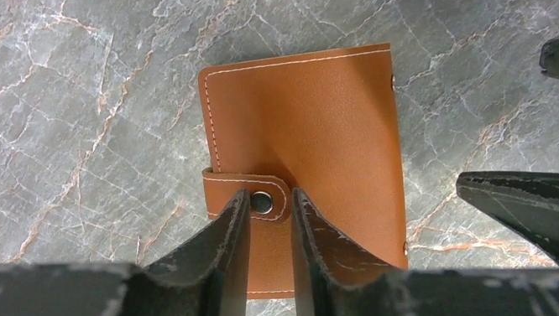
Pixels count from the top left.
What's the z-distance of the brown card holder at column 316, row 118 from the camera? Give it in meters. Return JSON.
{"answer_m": 0.144}
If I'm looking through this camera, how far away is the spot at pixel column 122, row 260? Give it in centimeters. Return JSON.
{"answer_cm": 18.2}
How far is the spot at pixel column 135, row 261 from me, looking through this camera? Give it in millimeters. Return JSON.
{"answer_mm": 182}
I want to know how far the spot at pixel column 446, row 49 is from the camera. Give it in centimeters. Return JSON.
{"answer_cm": 15.0}
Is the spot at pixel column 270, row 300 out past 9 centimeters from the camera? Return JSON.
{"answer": true}
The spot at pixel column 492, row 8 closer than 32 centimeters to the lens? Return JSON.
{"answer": true}
